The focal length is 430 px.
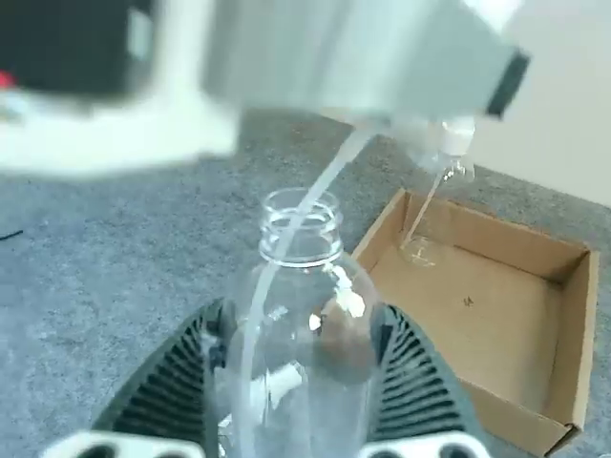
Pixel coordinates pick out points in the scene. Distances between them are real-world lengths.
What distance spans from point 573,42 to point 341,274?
0.39m

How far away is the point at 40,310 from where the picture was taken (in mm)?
310

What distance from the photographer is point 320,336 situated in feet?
0.35

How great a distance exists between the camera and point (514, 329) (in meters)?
0.31

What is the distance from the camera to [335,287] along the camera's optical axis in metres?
0.11

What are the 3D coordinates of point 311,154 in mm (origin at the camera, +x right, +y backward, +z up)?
(-5, -480, 84)

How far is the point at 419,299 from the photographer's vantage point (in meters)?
0.33

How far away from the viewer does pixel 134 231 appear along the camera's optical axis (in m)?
0.38

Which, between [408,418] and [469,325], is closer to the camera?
[408,418]

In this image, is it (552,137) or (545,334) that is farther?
(552,137)

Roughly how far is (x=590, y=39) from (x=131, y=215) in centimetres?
43.2

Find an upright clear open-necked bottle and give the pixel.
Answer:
[297,285]

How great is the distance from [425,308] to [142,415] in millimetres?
264

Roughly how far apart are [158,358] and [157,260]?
273 millimetres

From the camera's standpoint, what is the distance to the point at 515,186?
1.450 ft

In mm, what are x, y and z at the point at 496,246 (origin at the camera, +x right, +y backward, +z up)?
(147, -351, -14)

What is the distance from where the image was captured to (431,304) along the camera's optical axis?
32.1 centimetres

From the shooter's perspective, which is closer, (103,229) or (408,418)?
(408,418)
